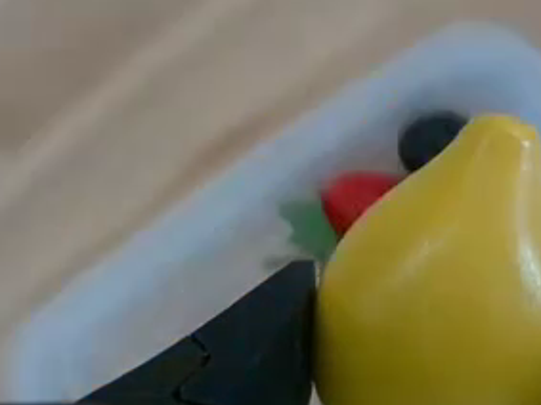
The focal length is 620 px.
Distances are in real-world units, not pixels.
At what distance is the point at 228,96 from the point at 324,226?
0.190 ft

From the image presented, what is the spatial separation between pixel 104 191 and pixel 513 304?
0.608 feet

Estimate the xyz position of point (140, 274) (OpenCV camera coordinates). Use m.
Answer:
(-0.046, 0.026, 0.238)

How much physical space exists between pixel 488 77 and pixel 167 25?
116 millimetres

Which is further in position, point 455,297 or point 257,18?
point 257,18

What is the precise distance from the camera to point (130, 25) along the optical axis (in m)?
0.23

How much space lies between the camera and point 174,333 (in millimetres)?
236

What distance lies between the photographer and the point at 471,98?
0.682ft

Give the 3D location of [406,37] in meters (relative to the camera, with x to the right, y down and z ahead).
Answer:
(0.048, -0.058, 0.212)

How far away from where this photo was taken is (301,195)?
22.3 cm

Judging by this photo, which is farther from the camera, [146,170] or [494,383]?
[146,170]

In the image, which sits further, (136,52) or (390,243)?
(136,52)

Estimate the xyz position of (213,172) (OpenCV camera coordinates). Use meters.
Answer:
(-0.020, -0.011, 0.230)

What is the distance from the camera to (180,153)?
23.2cm

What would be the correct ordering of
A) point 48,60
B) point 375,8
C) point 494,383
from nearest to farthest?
point 494,383 < point 375,8 < point 48,60

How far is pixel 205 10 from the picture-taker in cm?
22.7

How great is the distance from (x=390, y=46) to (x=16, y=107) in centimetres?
14.0

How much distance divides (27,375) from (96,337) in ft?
0.10

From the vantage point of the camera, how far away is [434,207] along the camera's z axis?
8.8 cm

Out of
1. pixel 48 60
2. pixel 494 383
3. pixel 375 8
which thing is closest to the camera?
pixel 494 383

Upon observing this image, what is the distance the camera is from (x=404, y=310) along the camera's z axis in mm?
84

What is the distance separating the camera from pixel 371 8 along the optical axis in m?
0.21

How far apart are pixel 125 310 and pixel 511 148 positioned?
0.599 feet
